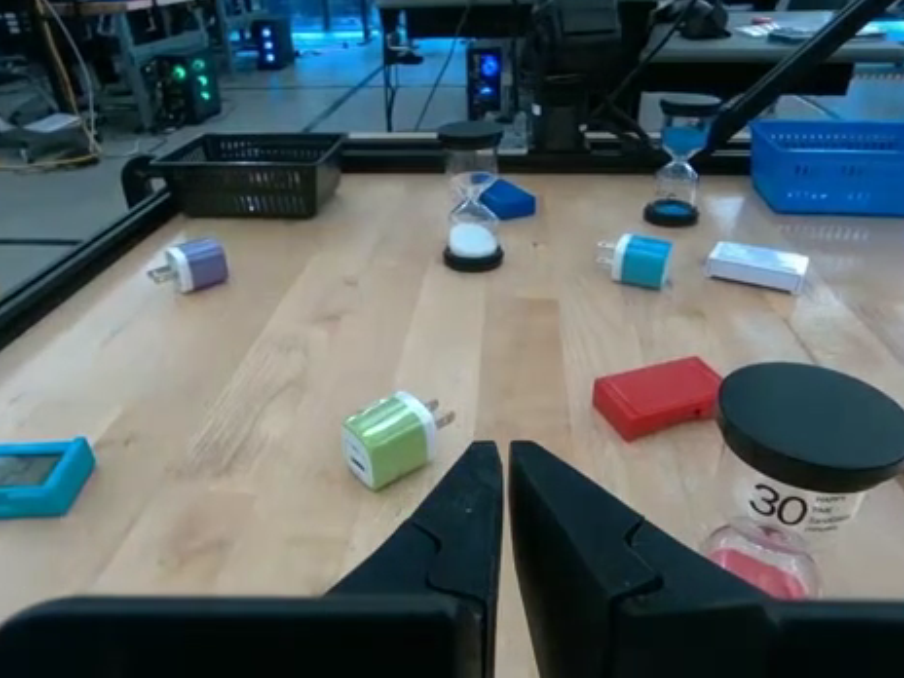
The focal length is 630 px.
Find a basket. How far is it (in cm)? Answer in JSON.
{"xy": [852, 168], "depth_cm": 50.4}
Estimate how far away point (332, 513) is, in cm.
26.9
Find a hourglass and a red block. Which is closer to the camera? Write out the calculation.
Hourglass: at (692, 110), depth: about 49.3 cm
Red block: at (653, 396), depth: about 30.6 cm
Compare the depths: 30.6 < 49.3
Answer: red block
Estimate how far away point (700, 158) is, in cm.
64.0
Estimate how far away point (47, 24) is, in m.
3.537
